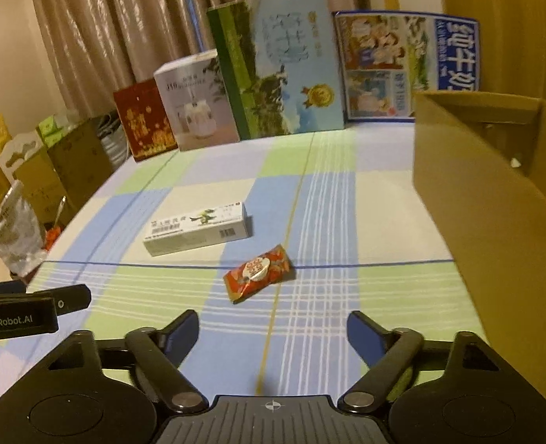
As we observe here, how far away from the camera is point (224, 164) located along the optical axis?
0.497m

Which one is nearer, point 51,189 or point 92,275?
point 92,275

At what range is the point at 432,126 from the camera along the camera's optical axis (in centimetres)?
25.0

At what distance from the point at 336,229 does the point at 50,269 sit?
43.3cm

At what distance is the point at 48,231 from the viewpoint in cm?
89.9

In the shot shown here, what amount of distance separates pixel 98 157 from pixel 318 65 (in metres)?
1.171

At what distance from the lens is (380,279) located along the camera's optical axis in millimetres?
254

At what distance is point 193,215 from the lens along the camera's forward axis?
0.343 metres

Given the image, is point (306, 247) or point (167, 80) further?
point (167, 80)

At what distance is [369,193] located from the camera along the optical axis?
35.9cm

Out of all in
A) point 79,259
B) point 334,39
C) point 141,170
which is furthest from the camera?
point 141,170

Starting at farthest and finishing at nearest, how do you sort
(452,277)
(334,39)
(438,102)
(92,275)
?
(334,39)
(92,275)
(438,102)
(452,277)

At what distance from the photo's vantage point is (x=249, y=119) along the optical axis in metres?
0.531

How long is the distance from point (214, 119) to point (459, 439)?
57.2 cm

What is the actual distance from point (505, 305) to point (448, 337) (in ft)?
0.188

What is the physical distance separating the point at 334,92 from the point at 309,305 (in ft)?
1.279

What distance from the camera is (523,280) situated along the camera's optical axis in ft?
0.428

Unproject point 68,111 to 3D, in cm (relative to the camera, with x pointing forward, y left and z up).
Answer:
(111.7, 99.9, 56.8)

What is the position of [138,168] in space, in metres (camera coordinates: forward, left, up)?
(0.575, 0.284, 0.119)

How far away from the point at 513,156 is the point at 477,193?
0.224 meters

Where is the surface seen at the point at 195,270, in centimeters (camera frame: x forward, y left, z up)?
(30.9, 8.5, -5.2)

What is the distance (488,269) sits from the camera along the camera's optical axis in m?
0.179
